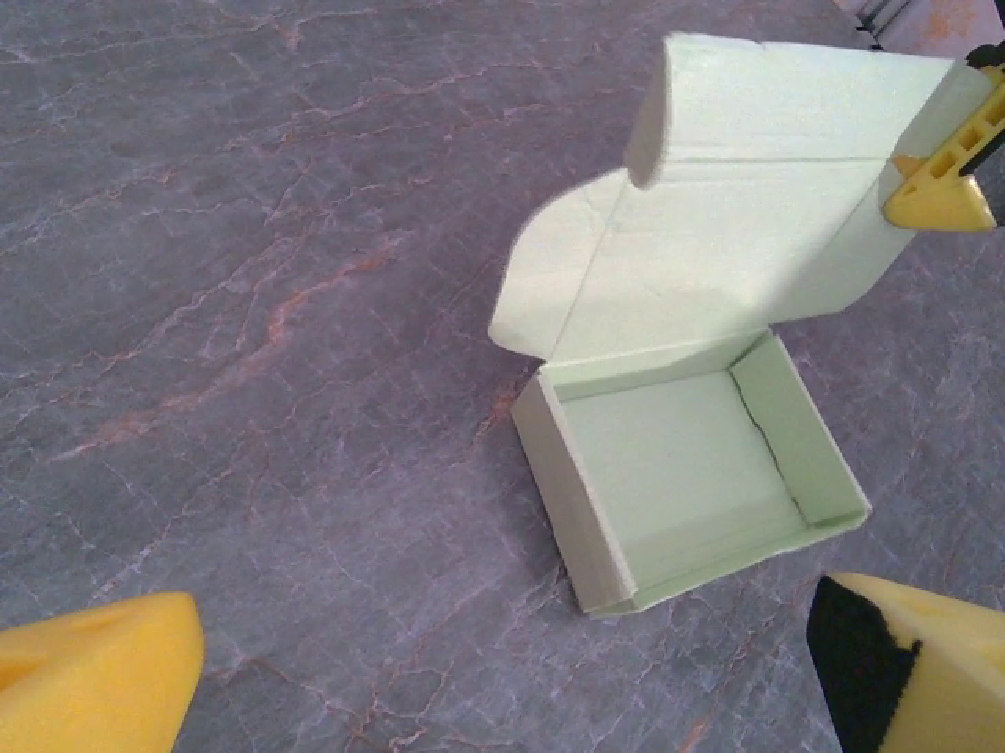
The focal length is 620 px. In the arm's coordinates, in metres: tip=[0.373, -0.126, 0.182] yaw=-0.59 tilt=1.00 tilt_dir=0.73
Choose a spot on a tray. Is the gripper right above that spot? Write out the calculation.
Tray: pixel (691, 472)
Going straight down, the gripper lands at: (348, 671)
Offset right in the picture ≈ 0.165 m
Offset up in the picture ≈ 0.096 m
Picture right, in the arm's axes = (cos(yaw), sin(yaw)) = (cos(-0.59), sin(-0.59)) = (0.831, -0.556)
Picture up, in the arm's axes = (-sin(yaw), cos(yaw)) = (0.556, 0.831)
Move = offset right · picture right + offset up · picture up = 0.165 · (0.831, -0.556) + 0.096 · (0.556, 0.831) = (0.190, -0.012) m
Goal = tip + move = (0.373, -0.126) + (0.190, -0.012) = (0.563, -0.138) m
Distance to move = √(0.190² + (-0.012)²) = 0.190 m
Lined up (within 0.02 m)? 0.190 ≥ 0.02, so no
